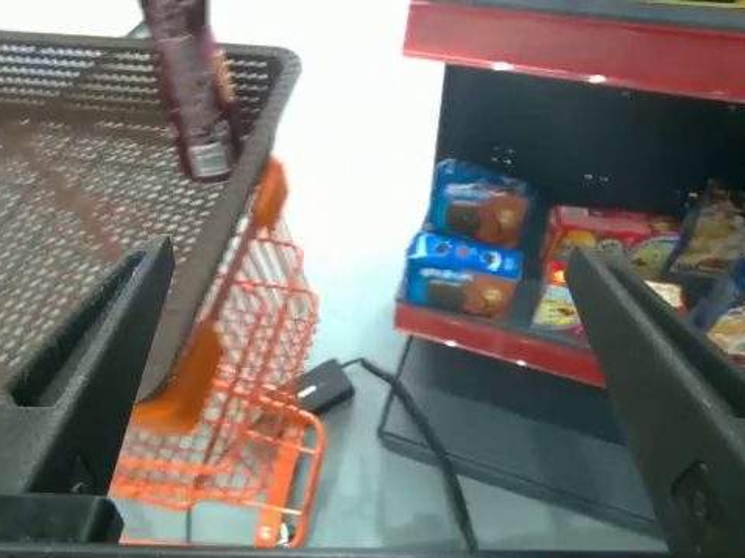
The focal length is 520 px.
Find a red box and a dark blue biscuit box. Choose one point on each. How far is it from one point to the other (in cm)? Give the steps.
Red box: pixel (635, 236), depth ≈ 63.7 cm
Dark blue biscuit box: pixel (462, 273), depth ≈ 63.3 cm
Gap in the image plane ≈ 22.1 cm
Depth gap = 63.7 - 63.3 = 0.4 cm
Straight-line distance = √(gap in the image plane² + depth gap²) = √(22.1² + 0.4²) = 22.1 cm
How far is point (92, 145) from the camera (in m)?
0.50
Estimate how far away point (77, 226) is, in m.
0.44
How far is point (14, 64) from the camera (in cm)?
49.3
